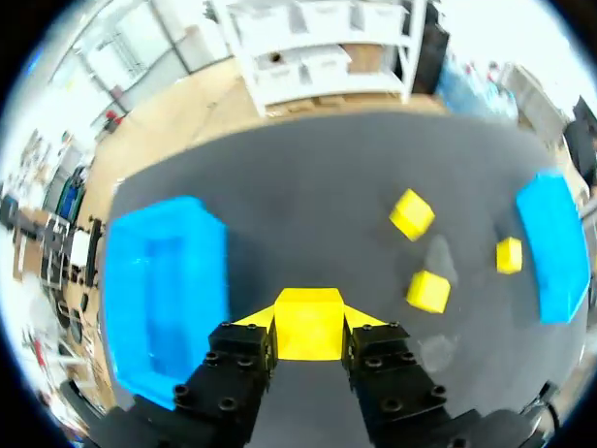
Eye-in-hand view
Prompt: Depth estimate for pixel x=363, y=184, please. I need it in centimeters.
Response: 23.6 centimeters

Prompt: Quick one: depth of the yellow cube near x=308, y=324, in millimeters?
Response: 93 millimeters

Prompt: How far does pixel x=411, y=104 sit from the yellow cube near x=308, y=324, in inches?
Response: 69.1 inches

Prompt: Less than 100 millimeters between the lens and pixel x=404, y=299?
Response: nope

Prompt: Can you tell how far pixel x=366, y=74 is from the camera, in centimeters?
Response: 118.3 centimeters

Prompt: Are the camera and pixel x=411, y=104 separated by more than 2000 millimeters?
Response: nope

